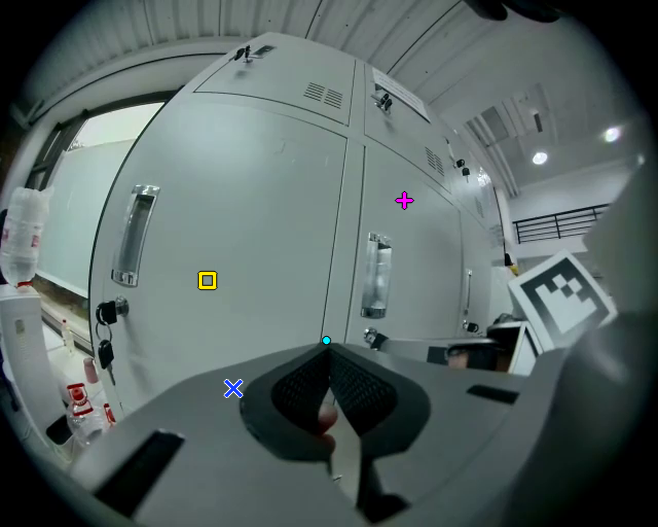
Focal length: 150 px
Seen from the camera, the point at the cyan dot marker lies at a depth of 7 inches.
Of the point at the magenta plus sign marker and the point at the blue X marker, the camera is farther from the point at the magenta plus sign marker.
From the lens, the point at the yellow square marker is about 5 inches away.
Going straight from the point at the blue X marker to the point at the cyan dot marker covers 5 inches.
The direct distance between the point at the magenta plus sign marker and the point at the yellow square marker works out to 11 inches.
